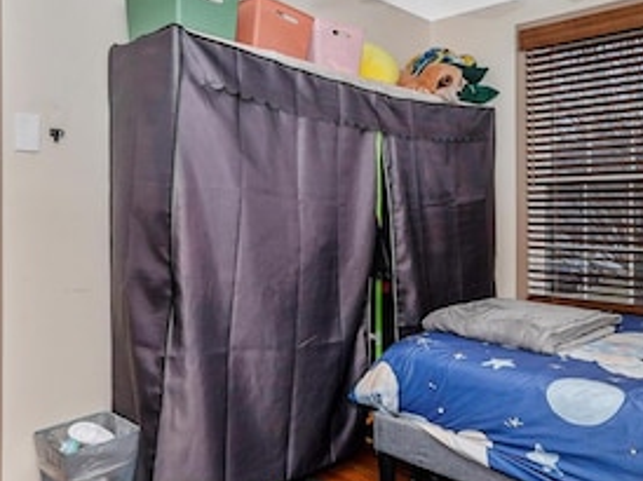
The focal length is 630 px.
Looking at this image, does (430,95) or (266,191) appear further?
(430,95)

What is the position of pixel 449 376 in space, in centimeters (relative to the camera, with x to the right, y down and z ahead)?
(46, 48, 227)

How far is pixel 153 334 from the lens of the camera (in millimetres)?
2162

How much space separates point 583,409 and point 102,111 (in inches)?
78.0

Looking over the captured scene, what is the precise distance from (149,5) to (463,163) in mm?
1732

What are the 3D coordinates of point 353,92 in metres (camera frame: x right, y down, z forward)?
(0.14, -0.63, 2.66)

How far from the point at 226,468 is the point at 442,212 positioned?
1566mm

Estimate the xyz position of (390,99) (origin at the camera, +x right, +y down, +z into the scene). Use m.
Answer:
(0.32, -0.65, 2.84)

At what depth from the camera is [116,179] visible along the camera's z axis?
7.96 feet

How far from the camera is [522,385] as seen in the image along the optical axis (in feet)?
6.81

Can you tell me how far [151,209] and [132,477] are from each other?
0.93m

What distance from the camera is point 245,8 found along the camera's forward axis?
247 centimetres

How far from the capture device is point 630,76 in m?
3.14

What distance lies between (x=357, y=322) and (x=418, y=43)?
2041 mm

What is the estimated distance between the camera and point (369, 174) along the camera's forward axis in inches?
107

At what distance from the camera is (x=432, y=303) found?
3017 millimetres

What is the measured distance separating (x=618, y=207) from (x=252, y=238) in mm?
2017

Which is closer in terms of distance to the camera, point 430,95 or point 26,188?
point 26,188

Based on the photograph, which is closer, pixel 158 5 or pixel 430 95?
pixel 158 5

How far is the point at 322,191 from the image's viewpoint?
8.27 feet

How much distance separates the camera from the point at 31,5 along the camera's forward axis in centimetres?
224
